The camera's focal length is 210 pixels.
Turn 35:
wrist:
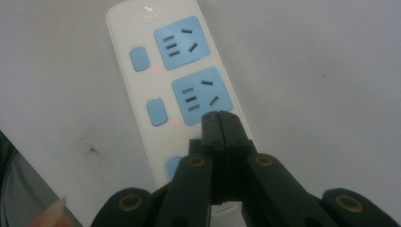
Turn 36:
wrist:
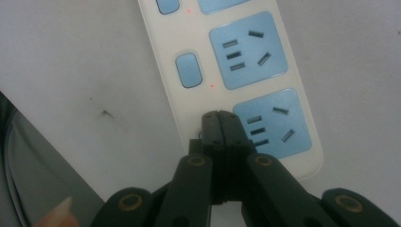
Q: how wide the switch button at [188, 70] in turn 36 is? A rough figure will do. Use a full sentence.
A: The true width of the switch button at [188, 70] in turn 36 is 1 cm.
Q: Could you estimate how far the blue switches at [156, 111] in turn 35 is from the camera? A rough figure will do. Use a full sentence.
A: The picture puts the blue switches at [156, 111] in turn 35 at a depth of 14 cm.
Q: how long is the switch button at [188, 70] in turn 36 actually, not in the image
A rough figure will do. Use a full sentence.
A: In the real world, the longest dimension of the switch button at [188, 70] in turn 36 is about 2 cm.
